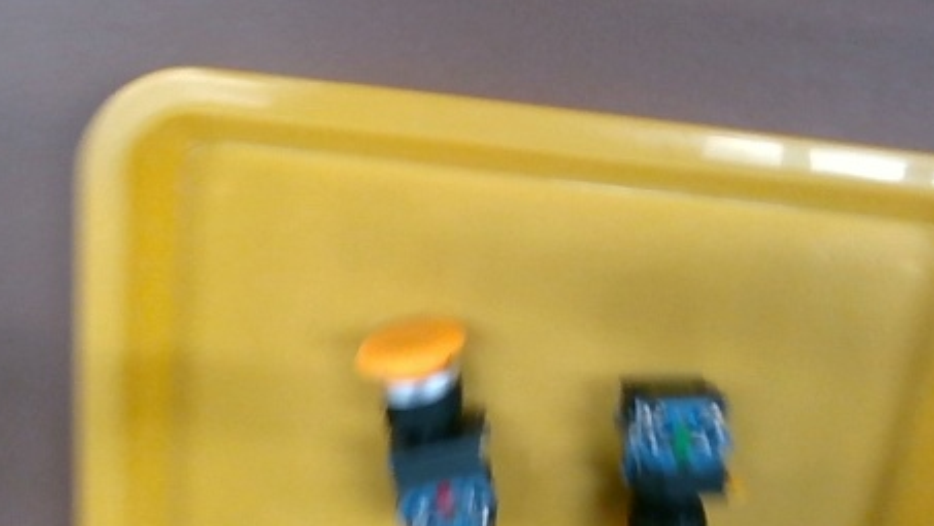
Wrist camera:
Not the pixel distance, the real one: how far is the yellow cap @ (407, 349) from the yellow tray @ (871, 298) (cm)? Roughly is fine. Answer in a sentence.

distance from the yellow cap @ (407, 349) to the yellow tray @ (871, 298) is roughly 18 cm

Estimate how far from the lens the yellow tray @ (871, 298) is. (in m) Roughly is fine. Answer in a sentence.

Measured from the camera, the yellow tray @ (871, 298) is 0.30 m away.

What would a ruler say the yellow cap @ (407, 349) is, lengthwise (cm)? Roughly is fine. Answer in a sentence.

The estimated length of the yellow cap @ (407, 349) is 4 cm.

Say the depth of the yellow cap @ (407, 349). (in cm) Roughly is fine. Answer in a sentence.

Looking through the camera, the yellow cap @ (407, 349) is about 28 cm away.

